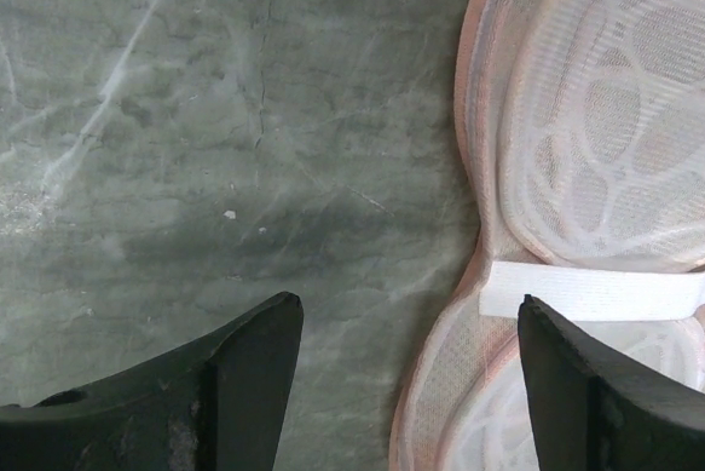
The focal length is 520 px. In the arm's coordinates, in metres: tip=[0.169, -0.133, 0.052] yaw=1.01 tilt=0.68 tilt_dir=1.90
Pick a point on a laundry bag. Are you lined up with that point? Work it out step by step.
Laundry bag: at (668, 105)
Spot straight below the gripper: (355, 248)
Error right in the picture ~ 0.119 m
Error up in the picture ~ 0.047 m
Picture right, in the arm's axes = (cos(yaw), sin(yaw)) = (cos(1.01), sin(1.01)) = (0.532, 0.847)
Picture up, in the arm's axes = (-sin(yaw), cos(yaw)) = (-0.847, 0.532)
Move = error right * picture right + error up * picture up = 0.119 * (0.532, 0.847) + 0.047 * (-0.847, 0.532) = (0.023, 0.126) m
New position = tip + move = (0.169, -0.133) + (0.023, 0.126) = (0.192, -0.007) m
Length of the move = sqrt(0.023**2 + 0.126**2) = 0.128 m
Lined up (within 0.02 m)? 0.128 >= 0.02, so no
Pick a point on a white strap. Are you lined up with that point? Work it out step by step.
White strap: at (607, 291)
Spot straight below the gripper: (355, 248)
Error right in the picture ~ 0.098 m
Error up in the picture ~ -0.026 m
Picture right, in the arm's axes = (cos(yaw), sin(yaw)) = (cos(1.01), sin(1.01)) = (0.532, 0.847)
Picture up, in the arm's axes = (-sin(yaw), cos(yaw)) = (-0.847, 0.532)
Move = error right * picture right + error up * picture up = 0.098 * (0.532, 0.847) + (-0.026) * (-0.847, 0.532) = (0.074, 0.069) m
New position = tip + move = (0.169, -0.133) + (0.074, 0.069) = (0.243, -0.064) m
Length of the move = sqrt(0.074**2 + 0.069**2) = 0.101 m
Lined up (within 0.02 m)? 0.101 >= 0.02, so no
